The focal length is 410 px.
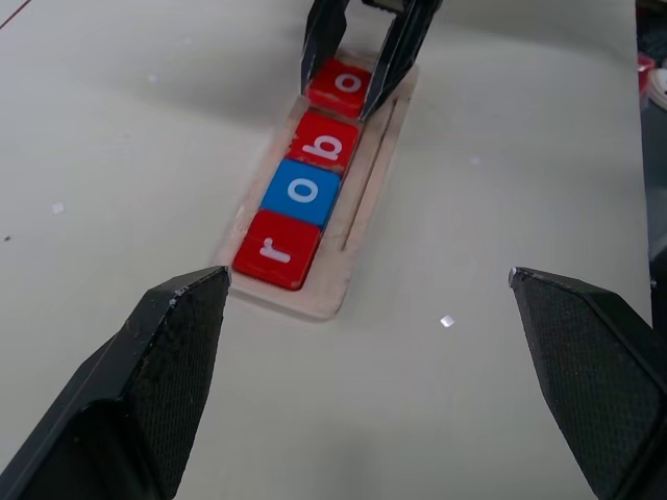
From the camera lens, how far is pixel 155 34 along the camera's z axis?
24.4cm

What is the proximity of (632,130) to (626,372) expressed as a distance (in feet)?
0.811

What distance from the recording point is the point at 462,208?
0.210 m

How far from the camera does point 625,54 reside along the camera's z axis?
279mm

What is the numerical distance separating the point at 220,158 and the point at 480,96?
158mm

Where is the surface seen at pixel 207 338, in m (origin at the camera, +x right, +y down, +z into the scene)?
(-0.026, 0.018, 0.086)

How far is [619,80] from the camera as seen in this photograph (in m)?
0.267

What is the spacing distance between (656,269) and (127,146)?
276 mm

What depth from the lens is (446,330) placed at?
0.589 ft

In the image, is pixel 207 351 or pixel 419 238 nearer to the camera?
pixel 207 351

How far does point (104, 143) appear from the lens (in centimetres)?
20.7

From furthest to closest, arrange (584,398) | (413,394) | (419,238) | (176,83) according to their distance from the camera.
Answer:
1. (176,83)
2. (419,238)
3. (413,394)
4. (584,398)

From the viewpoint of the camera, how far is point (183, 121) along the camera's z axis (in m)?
0.218

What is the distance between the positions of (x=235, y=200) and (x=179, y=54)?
0.352ft

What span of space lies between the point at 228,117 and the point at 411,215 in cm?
11.1

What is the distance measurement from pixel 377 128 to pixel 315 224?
7.4 cm

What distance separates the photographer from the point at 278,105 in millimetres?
229

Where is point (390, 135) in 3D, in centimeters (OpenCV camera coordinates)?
(3.1, -6.3, 22.3)

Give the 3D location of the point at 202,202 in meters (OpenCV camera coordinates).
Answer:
(-0.063, -0.024, 0.198)

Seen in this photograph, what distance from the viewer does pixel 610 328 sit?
0.219 ft

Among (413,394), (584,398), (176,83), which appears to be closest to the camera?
(584,398)

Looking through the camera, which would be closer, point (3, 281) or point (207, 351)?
point (207, 351)

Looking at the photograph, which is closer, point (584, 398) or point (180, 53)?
point (584, 398)
